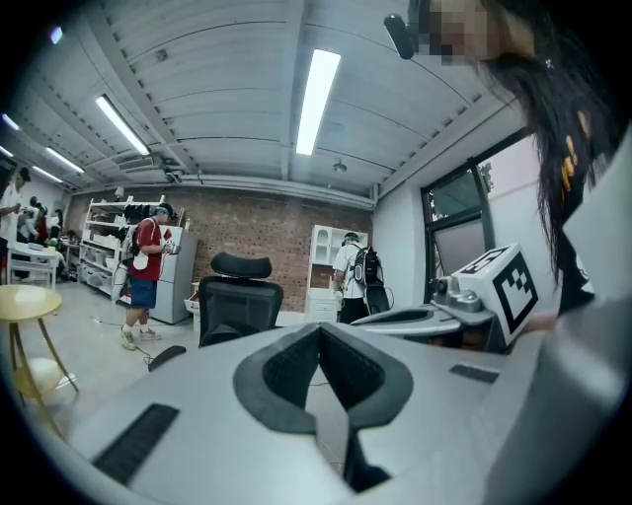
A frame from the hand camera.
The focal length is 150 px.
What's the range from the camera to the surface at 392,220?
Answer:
239.2 centimeters
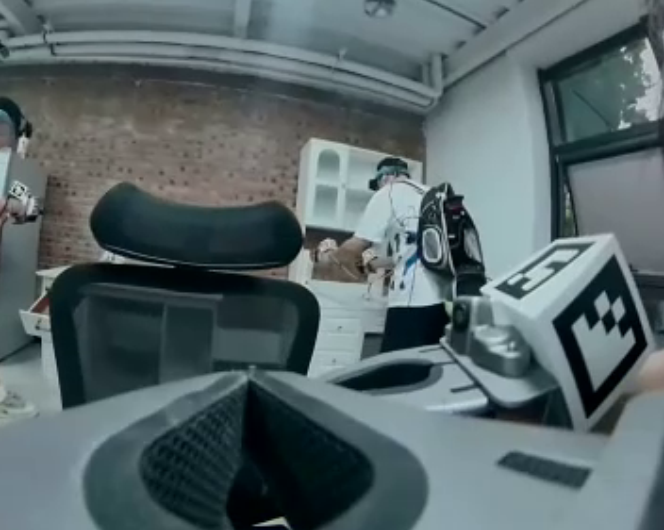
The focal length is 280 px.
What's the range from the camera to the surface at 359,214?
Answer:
223.7 centimeters
